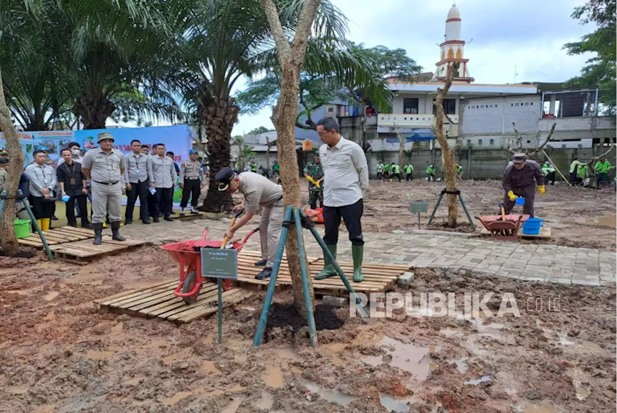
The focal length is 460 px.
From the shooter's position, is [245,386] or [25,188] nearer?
[245,386]

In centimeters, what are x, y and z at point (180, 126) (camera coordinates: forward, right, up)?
(1025, -288, 179)

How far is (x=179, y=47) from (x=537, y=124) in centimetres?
2682

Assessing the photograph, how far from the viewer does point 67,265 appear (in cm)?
608

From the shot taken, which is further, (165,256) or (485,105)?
(485,105)

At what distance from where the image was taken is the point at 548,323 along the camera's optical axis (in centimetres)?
382

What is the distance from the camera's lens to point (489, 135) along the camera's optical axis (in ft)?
99.7

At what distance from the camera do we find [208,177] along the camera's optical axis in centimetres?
1189

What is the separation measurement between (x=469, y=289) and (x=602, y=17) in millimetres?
19059

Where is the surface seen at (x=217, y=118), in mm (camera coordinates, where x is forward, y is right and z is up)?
(10492, -2091, 2019)

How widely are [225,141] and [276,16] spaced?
24.2ft

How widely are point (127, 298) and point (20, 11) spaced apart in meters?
8.40

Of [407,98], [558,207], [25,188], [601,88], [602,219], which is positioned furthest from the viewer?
[407,98]

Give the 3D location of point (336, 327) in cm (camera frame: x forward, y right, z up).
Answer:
(371, 23, -99)

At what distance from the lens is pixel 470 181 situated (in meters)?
26.3

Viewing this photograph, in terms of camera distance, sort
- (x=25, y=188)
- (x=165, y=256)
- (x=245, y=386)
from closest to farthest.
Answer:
(x=245, y=386), (x=165, y=256), (x=25, y=188)

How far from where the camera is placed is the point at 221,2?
27.7ft

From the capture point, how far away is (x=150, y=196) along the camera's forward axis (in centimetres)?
995

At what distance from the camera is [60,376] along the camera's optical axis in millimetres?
2918

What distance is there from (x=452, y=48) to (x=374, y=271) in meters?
43.4

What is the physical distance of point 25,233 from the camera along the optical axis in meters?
7.16

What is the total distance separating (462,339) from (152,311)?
2.60 meters

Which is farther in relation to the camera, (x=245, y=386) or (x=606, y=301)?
(x=606, y=301)
